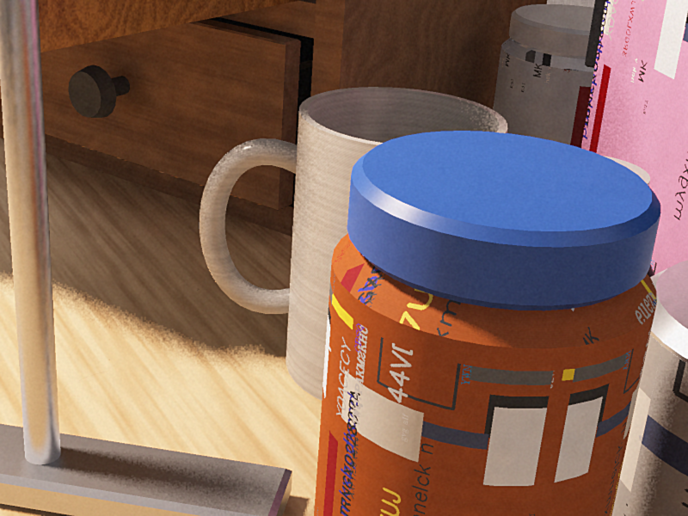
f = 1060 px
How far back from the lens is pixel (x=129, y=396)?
About 40.4 centimeters.
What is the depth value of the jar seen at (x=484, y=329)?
About 18.4 centimeters.
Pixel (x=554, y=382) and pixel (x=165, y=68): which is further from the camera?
Pixel (x=165, y=68).
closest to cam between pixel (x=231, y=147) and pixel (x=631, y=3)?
Pixel (x=631, y=3).
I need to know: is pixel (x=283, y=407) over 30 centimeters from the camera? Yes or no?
Yes.
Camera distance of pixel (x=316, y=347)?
About 40.3 centimeters.
